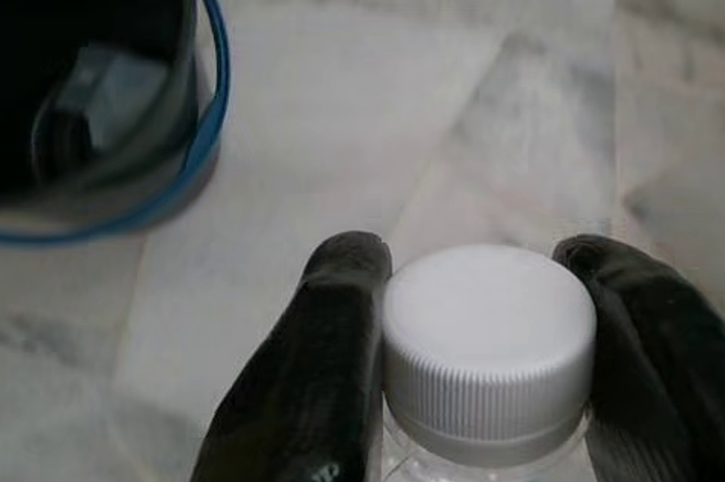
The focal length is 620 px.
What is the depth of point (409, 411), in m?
0.077
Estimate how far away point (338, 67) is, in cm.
77.4
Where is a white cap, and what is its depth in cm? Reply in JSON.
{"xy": [489, 324], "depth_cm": 7.8}
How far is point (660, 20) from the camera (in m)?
0.829
